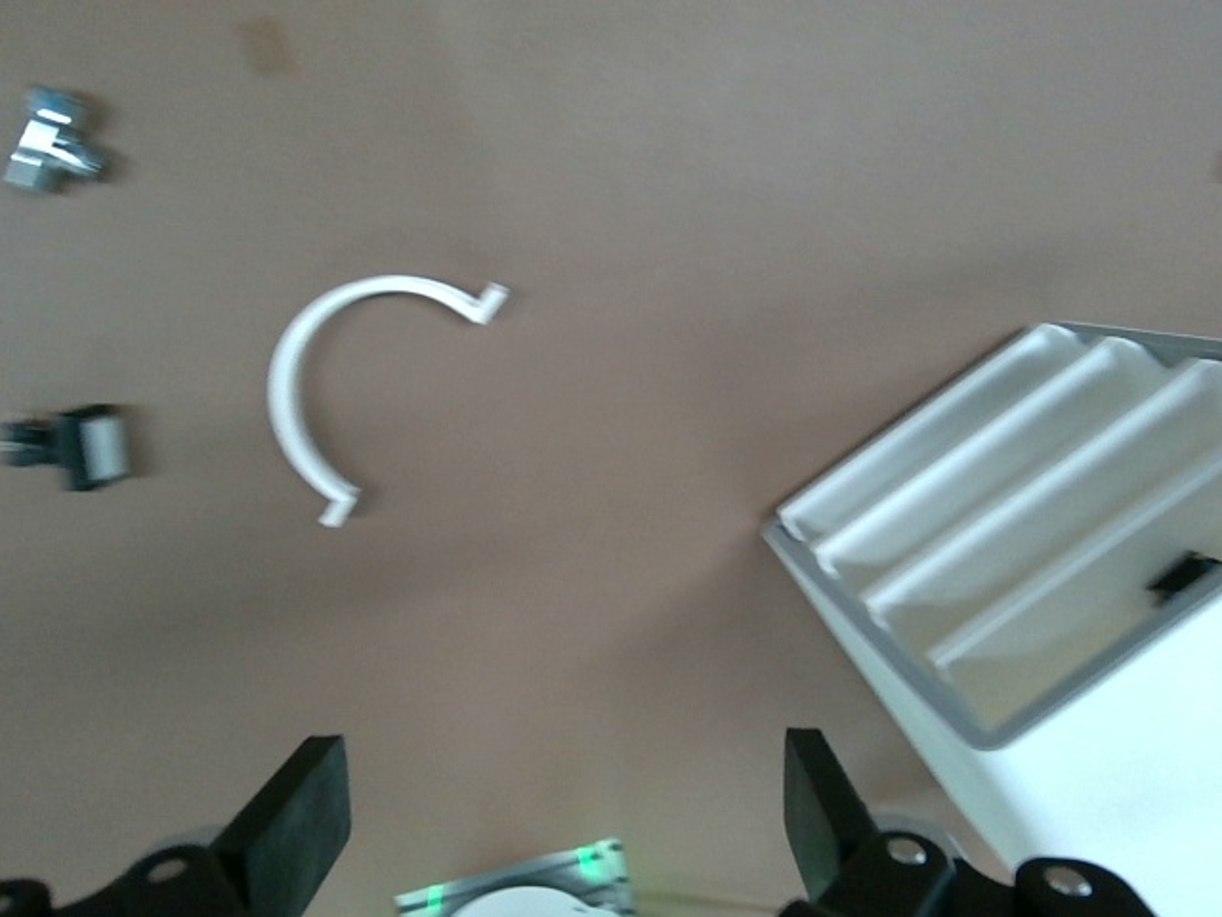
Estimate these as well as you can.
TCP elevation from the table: 38 centimeters
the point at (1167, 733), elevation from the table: 29 centimeters
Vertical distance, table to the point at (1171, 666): 29 centimeters
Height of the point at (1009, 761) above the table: 29 centimeters
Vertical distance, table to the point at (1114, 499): 15 centimeters
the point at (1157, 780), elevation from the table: 29 centimeters
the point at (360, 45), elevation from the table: 0 centimeters
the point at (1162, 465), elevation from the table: 16 centimeters
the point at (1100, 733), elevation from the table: 29 centimeters
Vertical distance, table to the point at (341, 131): 0 centimeters
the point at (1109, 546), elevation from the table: 22 centimeters
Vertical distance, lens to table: 52 centimeters
